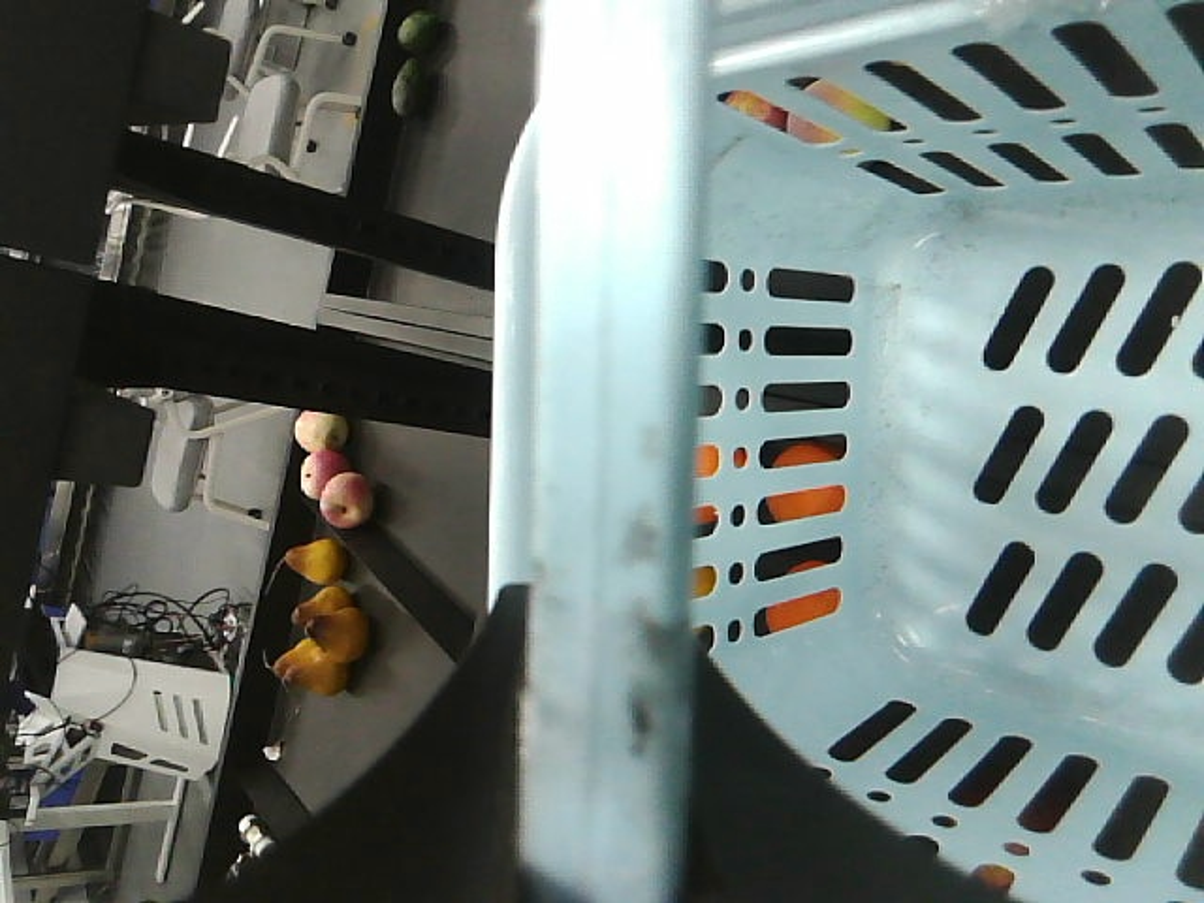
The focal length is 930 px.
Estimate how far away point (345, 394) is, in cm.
78.7
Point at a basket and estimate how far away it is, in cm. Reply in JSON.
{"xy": [950, 591], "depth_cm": 29.7}
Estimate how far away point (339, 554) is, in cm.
145.8
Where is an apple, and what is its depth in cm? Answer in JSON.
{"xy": [345, 503], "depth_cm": 137.9}
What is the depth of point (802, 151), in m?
0.261
